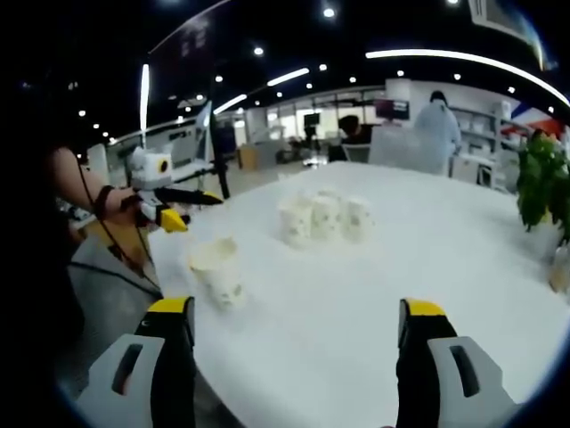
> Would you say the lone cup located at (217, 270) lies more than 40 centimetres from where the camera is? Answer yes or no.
No.
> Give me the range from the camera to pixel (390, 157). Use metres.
Somewhere near 1.015 metres.
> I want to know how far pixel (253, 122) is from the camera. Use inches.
203.1 inches.
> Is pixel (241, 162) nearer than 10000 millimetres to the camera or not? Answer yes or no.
Yes.
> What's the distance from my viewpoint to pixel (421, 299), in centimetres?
21.5 centimetres or so.
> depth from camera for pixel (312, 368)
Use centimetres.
It's roughly 15.9 centimetres from the lens.
